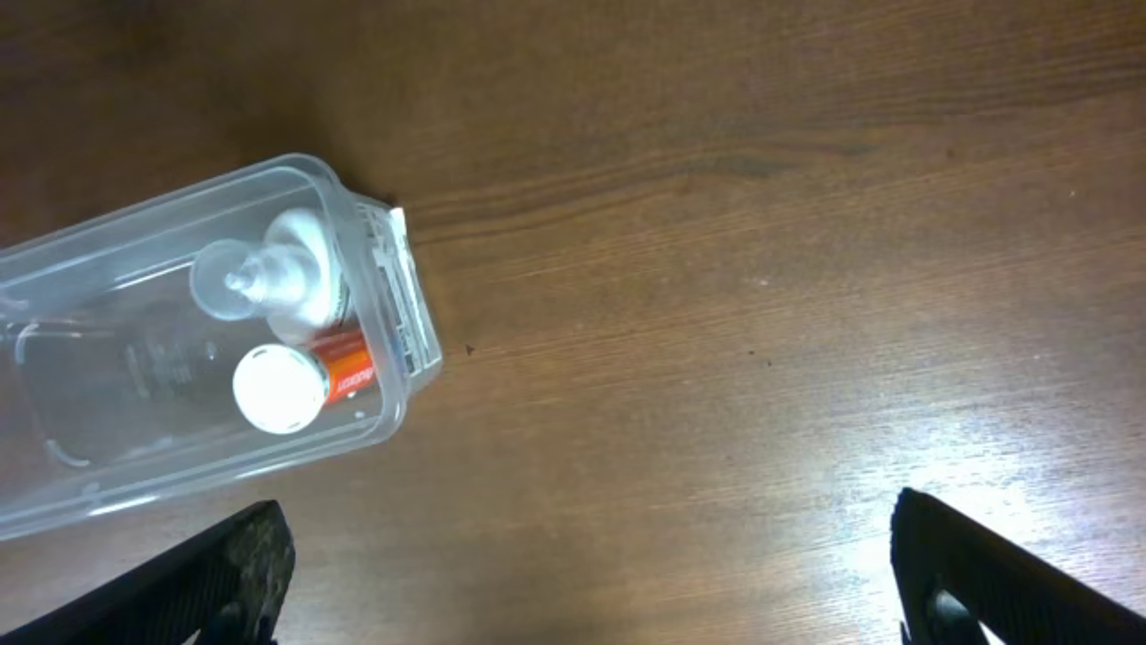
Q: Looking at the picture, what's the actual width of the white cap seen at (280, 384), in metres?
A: 0.034 m
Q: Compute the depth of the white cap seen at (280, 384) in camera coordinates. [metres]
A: 0.216 m
